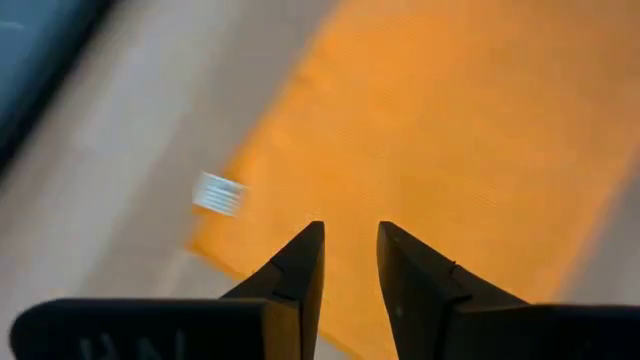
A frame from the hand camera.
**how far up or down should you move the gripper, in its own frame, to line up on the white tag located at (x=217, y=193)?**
2.2cm down.

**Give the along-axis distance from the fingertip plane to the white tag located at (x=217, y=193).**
9.8cm.

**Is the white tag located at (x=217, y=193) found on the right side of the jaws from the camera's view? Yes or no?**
No.

